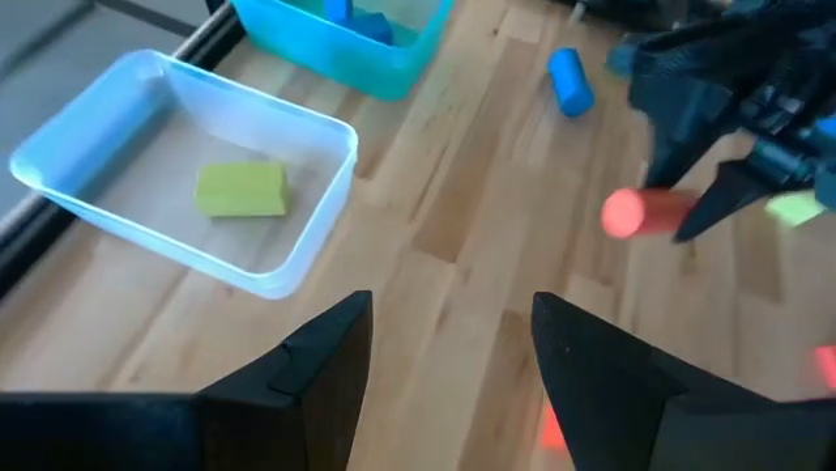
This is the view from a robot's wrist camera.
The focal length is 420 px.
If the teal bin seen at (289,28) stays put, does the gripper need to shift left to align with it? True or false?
true
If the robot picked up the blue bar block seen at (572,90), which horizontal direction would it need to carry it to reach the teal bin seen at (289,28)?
left
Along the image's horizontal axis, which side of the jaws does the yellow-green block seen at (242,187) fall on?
left
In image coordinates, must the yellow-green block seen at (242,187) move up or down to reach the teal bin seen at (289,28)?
up
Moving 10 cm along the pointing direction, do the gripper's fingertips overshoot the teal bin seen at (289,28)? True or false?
false
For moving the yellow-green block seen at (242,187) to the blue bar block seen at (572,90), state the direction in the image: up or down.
up
